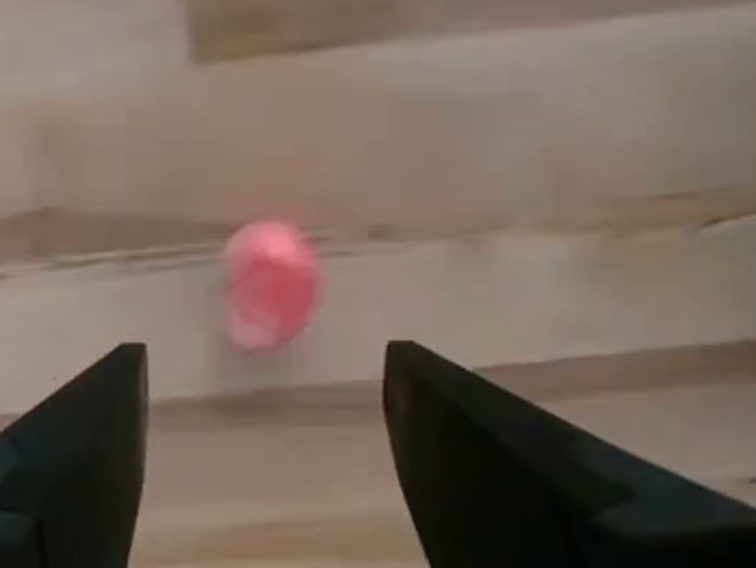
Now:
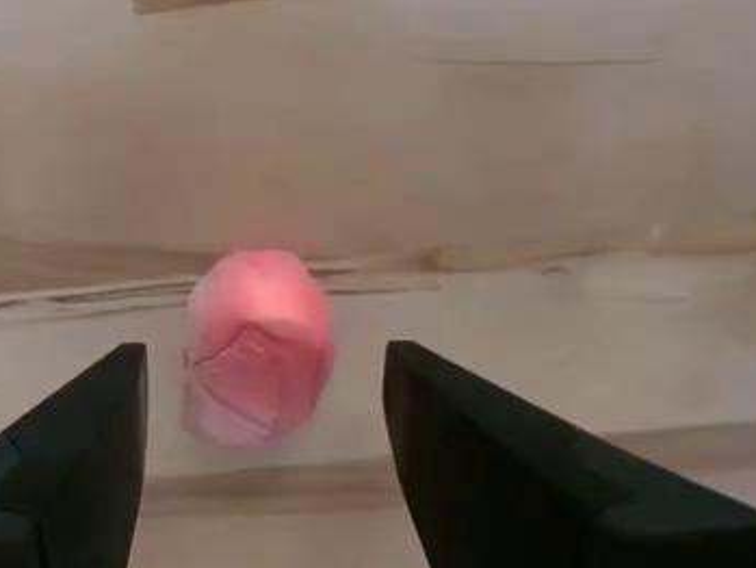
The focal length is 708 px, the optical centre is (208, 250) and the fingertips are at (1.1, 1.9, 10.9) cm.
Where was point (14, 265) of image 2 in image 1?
[101, 232]
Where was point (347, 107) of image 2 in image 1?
[332, 125]
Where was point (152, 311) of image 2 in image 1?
[193, 265]
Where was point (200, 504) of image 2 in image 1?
[217, 417]
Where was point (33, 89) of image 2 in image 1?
[121, 112]
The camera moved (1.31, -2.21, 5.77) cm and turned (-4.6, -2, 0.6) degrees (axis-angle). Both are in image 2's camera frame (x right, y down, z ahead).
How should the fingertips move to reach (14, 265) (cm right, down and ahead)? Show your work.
Same point in image 1: (101, 232)
Lens distortion: small
With the camera's turn undone = (101, 232) rotated by (4.6, 2, -0.6) degrees = (125, 176)
Parallax in x = 125 - 14 = 111 px
Pixels from centre = 125 - 208 = -83 px
Depth = (focal length * move right - pixels from centre * move ahead) / parallax = (708 * 1.31 - (-83) * 5.77) / 111 = (927.48 - (-478.91)) / 111 = 1406.39 / 111 = 12.7 cm
Right of the camera = (x - centre x) * depth / focal length = (14 - 208) * 12.7 / 708 = -3.5 cm
Down from the camera = (y - centre y) * depth / focal length = (265 - 250) * 12.7 / 708 = 0.3 cm
Offset = (right, down, depth) - fingertips = (-3.5, 0.3, 12.7) - (1.1, 1.9, 10.9) = (-4.6, -1.6, 1.8) cm
Between the fingers? no
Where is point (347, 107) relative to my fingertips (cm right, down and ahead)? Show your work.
Same point in image 1: (332, 125)
Lens distortion: small
With the camera's turn undone = (332, 125) rotated by (4.6, 2, -0.6) degrees = (358, 63)
Parallax in y = 63 - 107 = -44 px
Pixels from centre = 63 - 250 = -187 px
Depth = (focal length * move down - pixels from centre * move ahead) / parallax = (708 * (-2.21) - (-187) * 5.77) / (-44) = (-1564.68 - (-1078.99)) / (-44) = -485.69 / (-44) = 11.0 cm
Right of the camera = (x - centre x) * depth / focal length = (347 - 208) * 11.0 / 708 = 2.2 cm
Down from the camera = (y - centre y) * depth / focal length = (107 - 250) * 11.0 / 708 = -2.2 cm
Offset = (right, down, depth) - fingertips = (2.2, -2.2, 11.0) - (1.1, 1.9, 10.9) = (1.1, -4.1, 0.1) cm
Between the fingers? no
